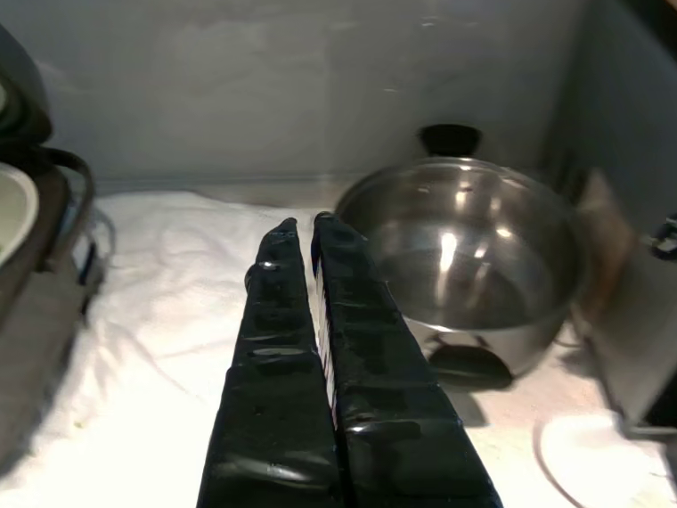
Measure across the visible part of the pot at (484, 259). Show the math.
Physical size ≈ 24.7 cm
Endpoints: (421, 159), (544, 353)
Apparent size = √((544 − 421)² + (353 − 159)²) = 230 px
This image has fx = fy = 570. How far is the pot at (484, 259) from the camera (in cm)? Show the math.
Depth = focal length × physical size / apparent size = 570 × 24.7 / 230 = 61.2 cm
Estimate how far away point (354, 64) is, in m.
0.656
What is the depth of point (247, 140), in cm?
73.6
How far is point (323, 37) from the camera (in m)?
0.637
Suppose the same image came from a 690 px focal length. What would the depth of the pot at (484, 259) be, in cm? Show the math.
Depth = focal length × physical size / apparent size = 690 × 24.7 / 230 = 74.1 cm
